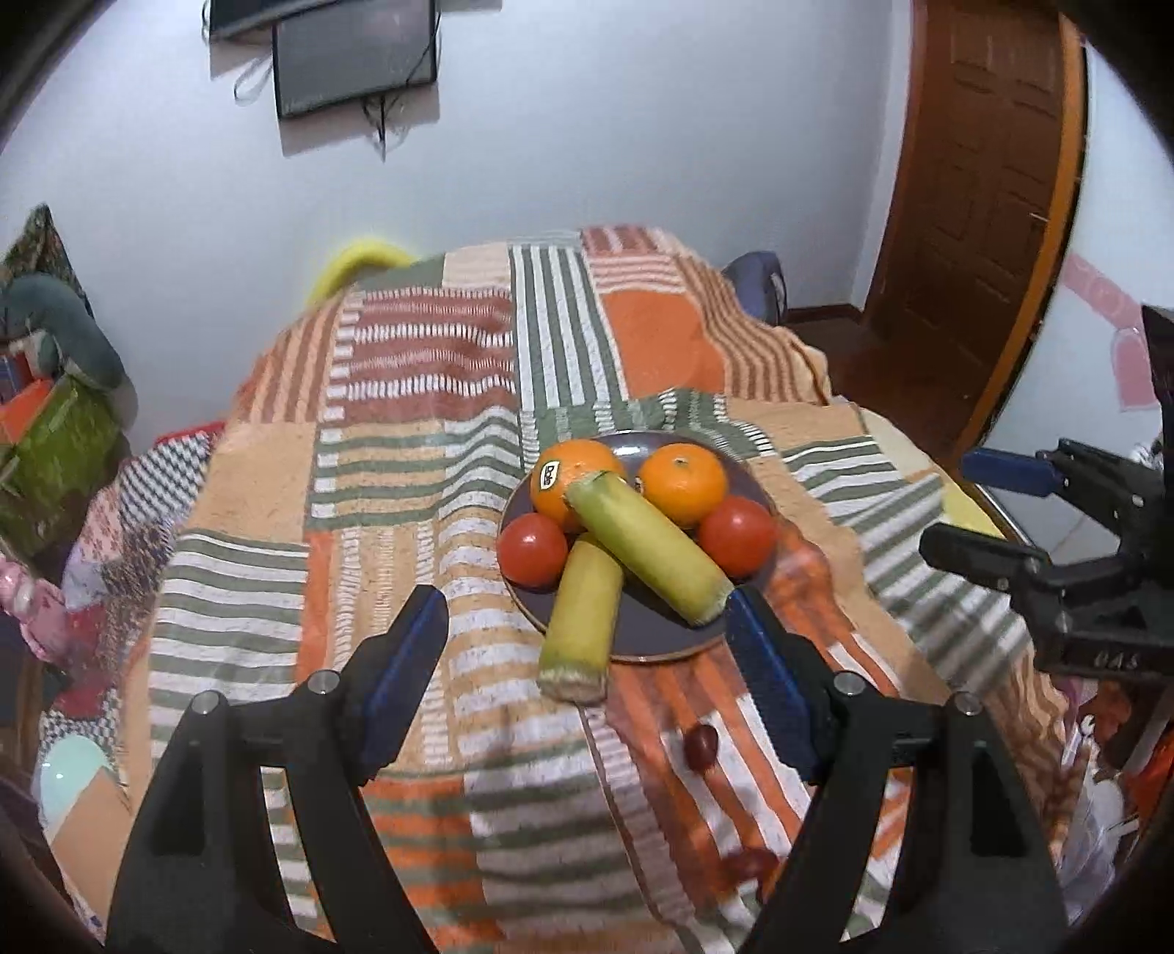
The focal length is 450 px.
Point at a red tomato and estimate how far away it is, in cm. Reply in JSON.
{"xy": [532, 548], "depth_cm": 26.7}
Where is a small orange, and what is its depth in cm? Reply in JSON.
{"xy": [682, 481], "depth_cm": 29.2}
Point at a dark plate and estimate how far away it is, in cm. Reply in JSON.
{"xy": [650, 634], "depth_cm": 25.5}
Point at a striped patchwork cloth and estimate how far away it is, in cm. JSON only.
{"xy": [381, 439], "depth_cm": 36.3}
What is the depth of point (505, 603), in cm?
26.8
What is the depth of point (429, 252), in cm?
108.4
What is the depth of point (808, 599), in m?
0.26
